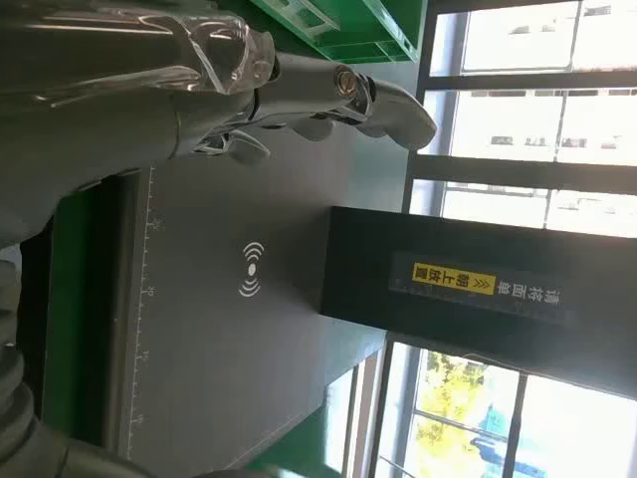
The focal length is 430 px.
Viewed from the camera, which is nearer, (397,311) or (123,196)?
(123,196)

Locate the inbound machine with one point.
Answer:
[222,339]

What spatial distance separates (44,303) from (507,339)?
0.392 meters

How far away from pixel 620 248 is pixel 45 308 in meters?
0.455

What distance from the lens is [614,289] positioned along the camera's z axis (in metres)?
0.383

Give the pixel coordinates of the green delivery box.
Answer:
(352,26)

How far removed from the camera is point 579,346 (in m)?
0.393

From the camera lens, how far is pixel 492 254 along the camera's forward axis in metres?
0.429

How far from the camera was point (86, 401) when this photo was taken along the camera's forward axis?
276 millimetres

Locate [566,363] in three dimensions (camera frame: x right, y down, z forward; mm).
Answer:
(232, 117, 397)

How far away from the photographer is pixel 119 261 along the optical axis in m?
0.266

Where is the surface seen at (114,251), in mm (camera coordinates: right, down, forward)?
(-127, 8, 266)

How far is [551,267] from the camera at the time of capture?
404mm

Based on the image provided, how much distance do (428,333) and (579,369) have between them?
14.2cm

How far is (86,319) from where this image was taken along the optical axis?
27.4 cm

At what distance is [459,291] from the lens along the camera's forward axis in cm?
44.2
